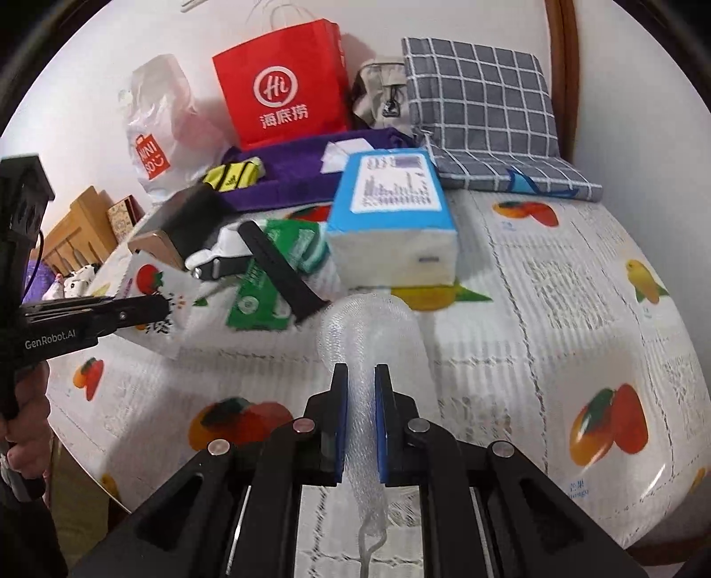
**What distance is pixel [447, 152] from the camera at?**
35.3 centimetres.

**What distance is pixel [435, 104] from the camera at?**
33.0 centimetres.

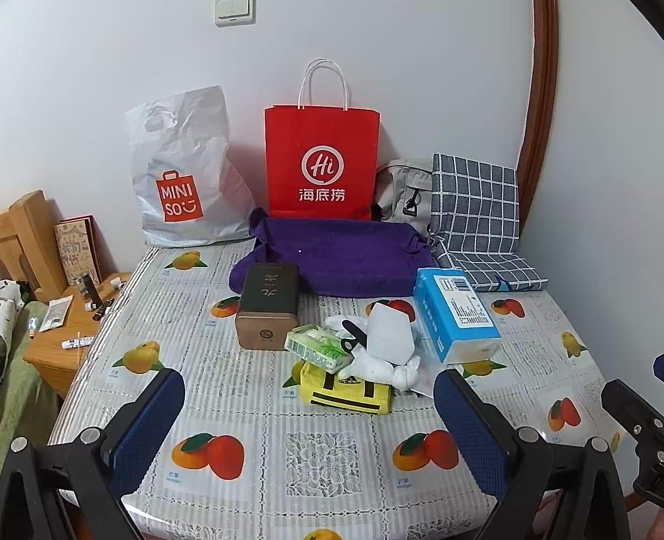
**What distance is pixel [279, 94] from the camera at?**
58.9 centimetres.

**What distance is pixel [488, 246] from the camera at?**
64.4 centimetres.

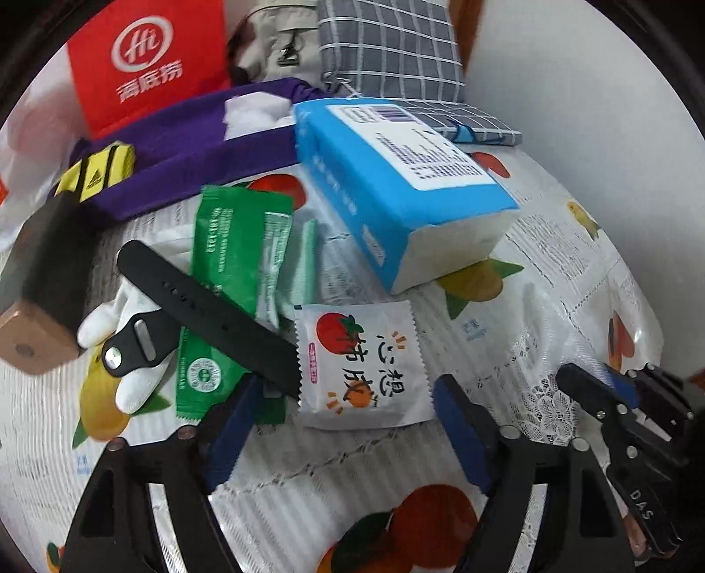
**What distance is pixel [234, 426] from the camera at?**
8.0 centimetres.

**What distance is pixel [412, 358] from the camera at?**
12.9 centimetres.

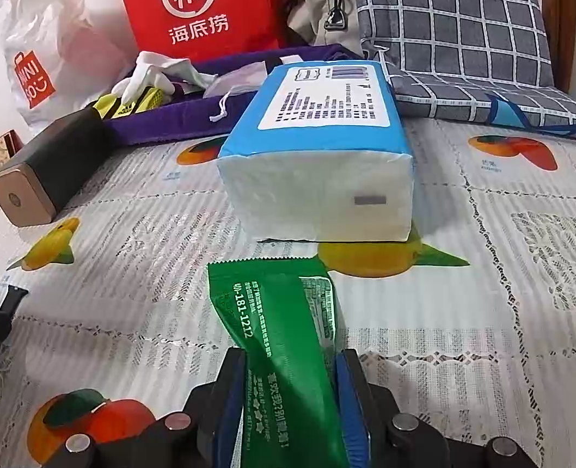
**What distance is pixel [474, 93] from the camera at?**
26.4 centimetres.

**What distance is pixel [267, 353] from the camera at?**
11.3 centimetres.

